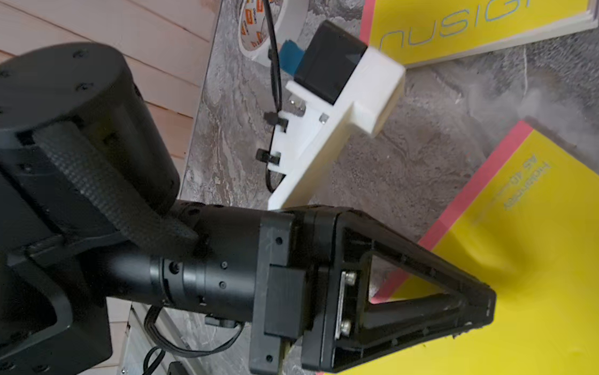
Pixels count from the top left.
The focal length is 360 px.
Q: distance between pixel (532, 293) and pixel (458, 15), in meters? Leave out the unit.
0.158
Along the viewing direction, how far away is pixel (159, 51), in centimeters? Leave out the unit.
57.7
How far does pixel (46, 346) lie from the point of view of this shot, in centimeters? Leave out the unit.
15.7
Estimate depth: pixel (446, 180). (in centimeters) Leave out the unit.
21.5
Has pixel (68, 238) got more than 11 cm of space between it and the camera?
Yes
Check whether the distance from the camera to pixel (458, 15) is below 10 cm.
No
